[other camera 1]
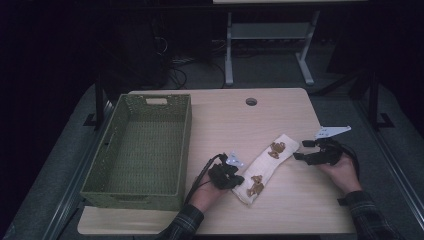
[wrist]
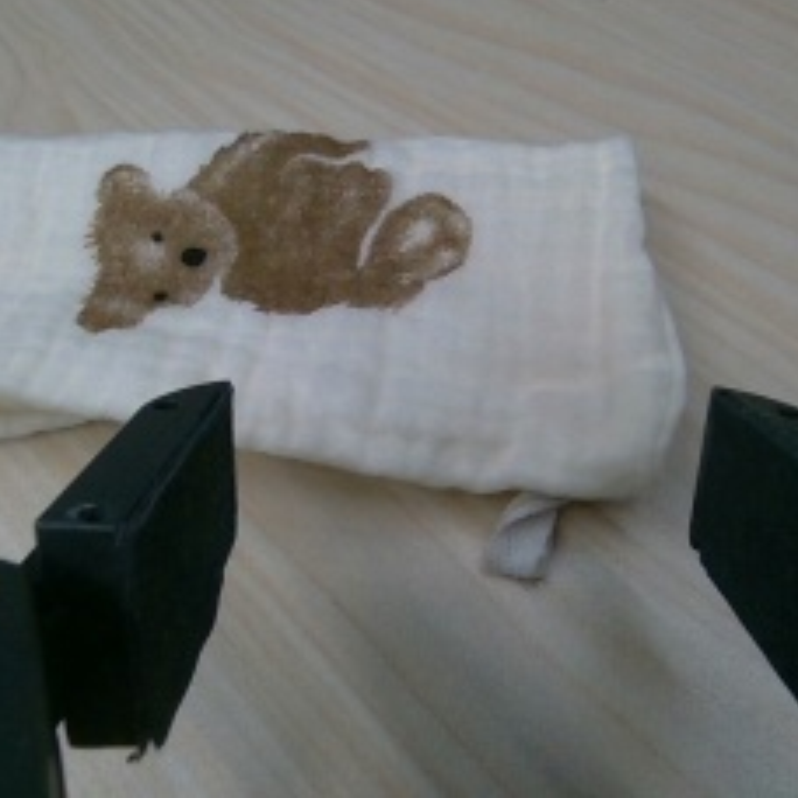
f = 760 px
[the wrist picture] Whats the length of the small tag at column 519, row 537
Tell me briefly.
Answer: Tip to tip, the small tag at column 519, row 537 measures about 0.6 in.
